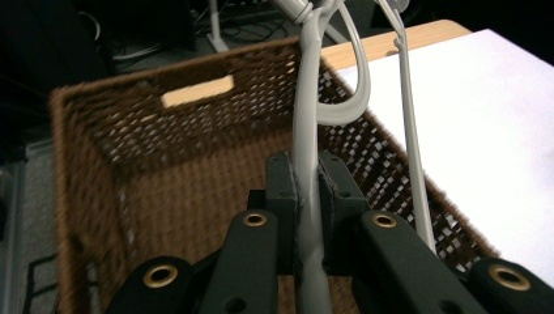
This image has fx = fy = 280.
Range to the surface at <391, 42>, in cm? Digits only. 60.9
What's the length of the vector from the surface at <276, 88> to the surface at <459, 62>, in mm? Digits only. 408
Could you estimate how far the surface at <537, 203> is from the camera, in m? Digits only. 0.361
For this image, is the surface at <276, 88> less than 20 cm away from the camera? Nope
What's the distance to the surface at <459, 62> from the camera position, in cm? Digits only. 55.0
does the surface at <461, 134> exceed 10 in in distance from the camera Yep
